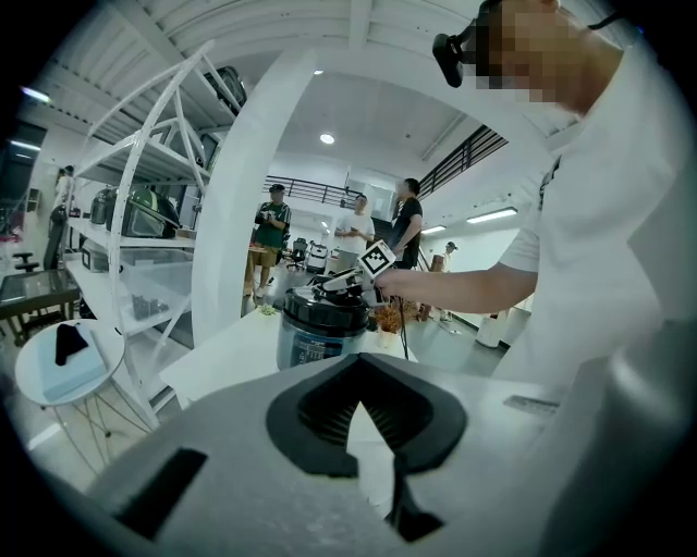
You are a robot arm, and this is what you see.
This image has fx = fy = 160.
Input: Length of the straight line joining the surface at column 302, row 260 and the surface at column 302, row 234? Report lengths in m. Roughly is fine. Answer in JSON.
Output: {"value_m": 1.37}
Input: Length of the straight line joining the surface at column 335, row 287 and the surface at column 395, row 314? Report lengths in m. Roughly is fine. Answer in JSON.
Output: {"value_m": 0.38}
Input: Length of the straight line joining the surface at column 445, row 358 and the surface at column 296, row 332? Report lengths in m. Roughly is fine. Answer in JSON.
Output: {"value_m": 2.07}
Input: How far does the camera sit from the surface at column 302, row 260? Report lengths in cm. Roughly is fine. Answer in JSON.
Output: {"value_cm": 550}
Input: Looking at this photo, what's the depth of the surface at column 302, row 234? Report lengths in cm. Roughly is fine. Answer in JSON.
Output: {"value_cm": 624}
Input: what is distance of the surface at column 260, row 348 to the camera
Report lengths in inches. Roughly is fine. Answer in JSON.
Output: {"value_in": 19}
